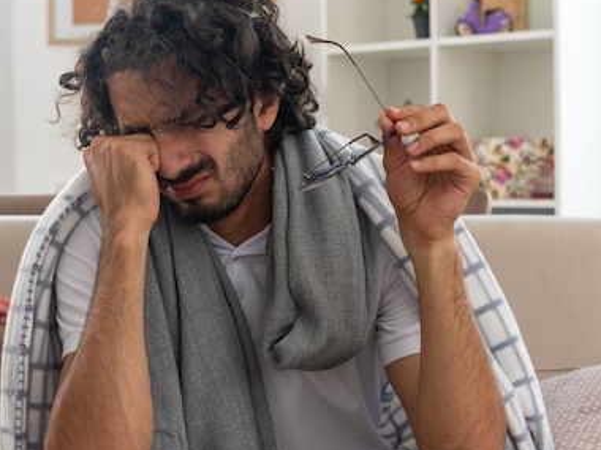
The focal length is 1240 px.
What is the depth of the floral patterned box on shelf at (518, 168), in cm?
385.7
